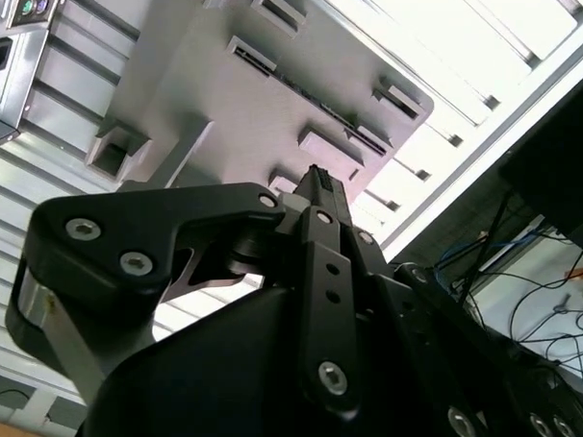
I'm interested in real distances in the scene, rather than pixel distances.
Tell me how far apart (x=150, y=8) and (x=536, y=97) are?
0.306 meters

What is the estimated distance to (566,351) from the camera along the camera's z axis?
1.505 metres

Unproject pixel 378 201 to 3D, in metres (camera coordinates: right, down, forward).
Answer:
(0.082, -0.016, 0.358)

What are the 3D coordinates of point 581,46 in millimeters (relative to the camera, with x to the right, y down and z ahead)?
(219, -130, 282)

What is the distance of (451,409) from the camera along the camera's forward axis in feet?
0.220

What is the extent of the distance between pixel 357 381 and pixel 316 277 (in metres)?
0.027

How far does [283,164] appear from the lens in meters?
0.331

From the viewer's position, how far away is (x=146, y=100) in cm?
30.5

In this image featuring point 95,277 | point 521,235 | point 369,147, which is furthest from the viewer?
point 521,235

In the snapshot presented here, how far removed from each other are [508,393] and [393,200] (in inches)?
11.16

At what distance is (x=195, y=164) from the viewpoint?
33.3cm

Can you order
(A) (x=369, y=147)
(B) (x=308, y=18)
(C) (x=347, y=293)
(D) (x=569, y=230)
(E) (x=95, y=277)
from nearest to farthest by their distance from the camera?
(E) (x=95, y=277) < (C) (x=347, y=293) < (B) (x=308, y=18) < (A) (x=369, y=147) < (D) (x=569, y=230)

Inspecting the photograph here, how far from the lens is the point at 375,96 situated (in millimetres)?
291

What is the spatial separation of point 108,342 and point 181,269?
0.105 feet

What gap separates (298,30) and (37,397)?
88.7 centimetres

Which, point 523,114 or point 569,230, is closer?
point 523,114

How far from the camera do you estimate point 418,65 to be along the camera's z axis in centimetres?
29.1

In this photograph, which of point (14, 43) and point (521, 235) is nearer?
point (14, 43)

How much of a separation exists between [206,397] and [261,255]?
0.182 feet

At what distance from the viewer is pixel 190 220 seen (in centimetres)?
9.1

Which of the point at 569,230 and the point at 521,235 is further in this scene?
the point at 521,235

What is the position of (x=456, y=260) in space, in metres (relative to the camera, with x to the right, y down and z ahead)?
(0.586, 0.150, 1.345)

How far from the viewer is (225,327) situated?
0.073 meters
